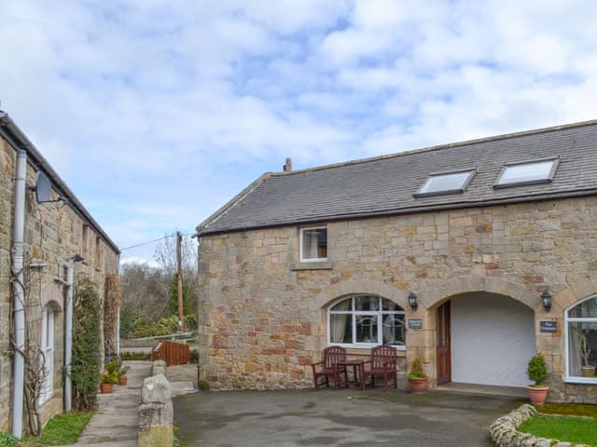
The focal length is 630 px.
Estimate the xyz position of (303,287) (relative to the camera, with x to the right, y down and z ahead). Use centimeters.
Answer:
(12, 146, 1429)

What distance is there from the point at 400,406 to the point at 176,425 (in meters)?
3.86

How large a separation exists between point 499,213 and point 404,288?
2.45m

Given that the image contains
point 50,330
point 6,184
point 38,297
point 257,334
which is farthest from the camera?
point 257,334

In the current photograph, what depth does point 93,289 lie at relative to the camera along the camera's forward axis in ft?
40.0

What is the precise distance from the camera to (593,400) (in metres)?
10.5

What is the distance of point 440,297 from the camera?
1223 cm

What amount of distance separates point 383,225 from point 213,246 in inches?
195

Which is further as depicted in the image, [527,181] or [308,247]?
[308,247]

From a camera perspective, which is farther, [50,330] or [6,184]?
[50,330]

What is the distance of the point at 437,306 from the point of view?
1260 cm

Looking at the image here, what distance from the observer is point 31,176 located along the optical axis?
26.6 feet

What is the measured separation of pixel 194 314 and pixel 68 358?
2599cm

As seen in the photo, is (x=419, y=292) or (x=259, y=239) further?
(x=259, y=239)

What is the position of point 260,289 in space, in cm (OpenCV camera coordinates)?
(-90, 157, 1498)

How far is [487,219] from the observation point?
11781 mm

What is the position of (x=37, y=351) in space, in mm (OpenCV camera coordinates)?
(-3491, 1717, 8383)

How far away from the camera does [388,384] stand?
13.0m

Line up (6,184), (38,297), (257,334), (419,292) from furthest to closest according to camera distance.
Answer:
1. (257,334)
2. (419,292)
3. (38,297)
4. (6,184)

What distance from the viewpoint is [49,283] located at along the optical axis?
9.19 meters

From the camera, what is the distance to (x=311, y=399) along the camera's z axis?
12.2m

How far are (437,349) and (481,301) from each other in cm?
138

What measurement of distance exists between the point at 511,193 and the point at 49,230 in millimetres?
8007
